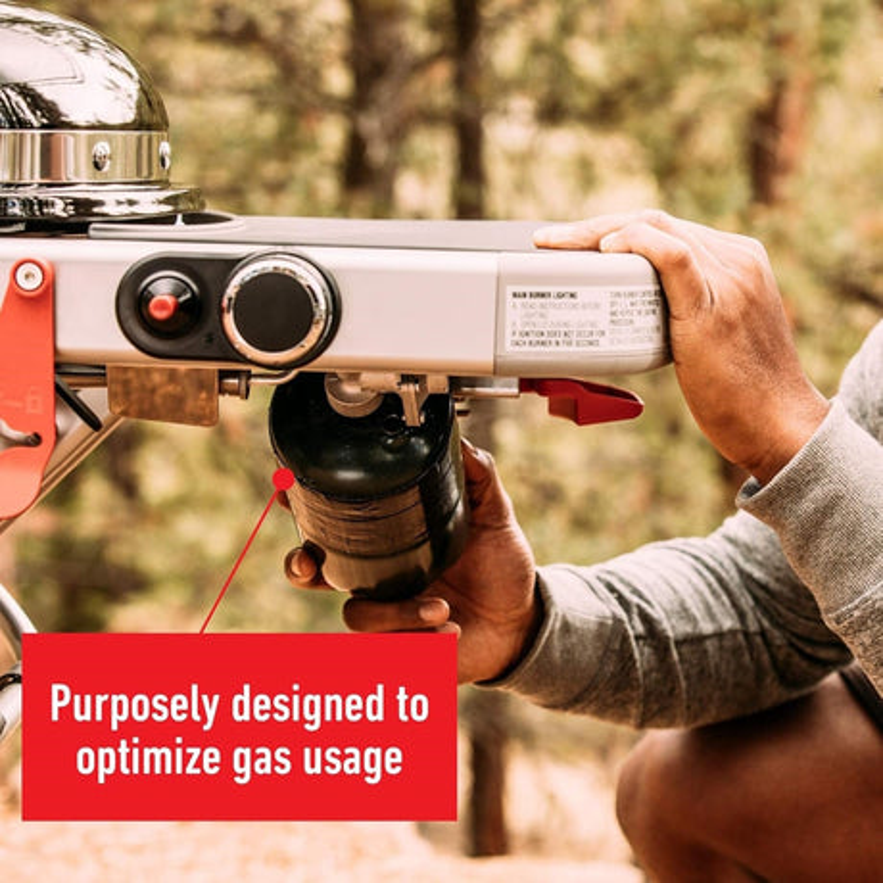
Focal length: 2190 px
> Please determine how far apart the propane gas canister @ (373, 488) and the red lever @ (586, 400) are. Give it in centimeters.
11.9 cm
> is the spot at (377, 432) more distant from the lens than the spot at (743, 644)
No
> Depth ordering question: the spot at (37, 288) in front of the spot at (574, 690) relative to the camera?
Yes
